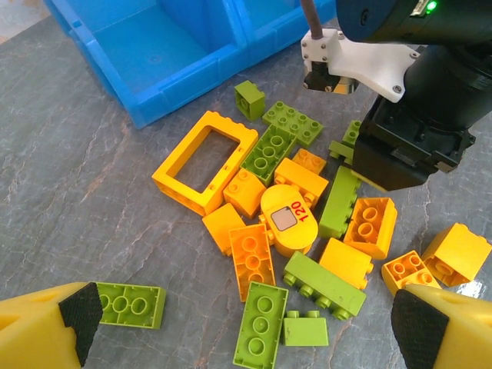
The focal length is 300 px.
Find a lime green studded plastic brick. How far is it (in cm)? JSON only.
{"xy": [131, 305], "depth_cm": 24.6}
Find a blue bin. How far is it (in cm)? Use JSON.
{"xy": [157, 53], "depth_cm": 41.6}
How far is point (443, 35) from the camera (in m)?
0.132
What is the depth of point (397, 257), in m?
0.275
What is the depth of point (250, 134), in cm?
30.9
